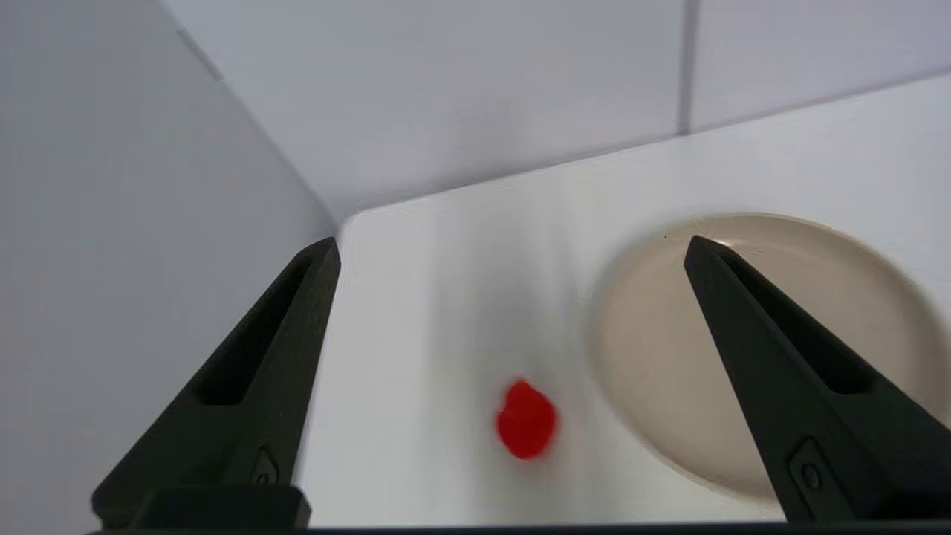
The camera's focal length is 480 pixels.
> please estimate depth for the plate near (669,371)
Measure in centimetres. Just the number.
34.9
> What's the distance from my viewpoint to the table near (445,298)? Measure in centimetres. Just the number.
44.9
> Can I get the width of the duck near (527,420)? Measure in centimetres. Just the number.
4.6
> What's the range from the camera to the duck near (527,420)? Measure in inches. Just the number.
13.3
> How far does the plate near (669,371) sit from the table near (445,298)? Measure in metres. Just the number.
0.204
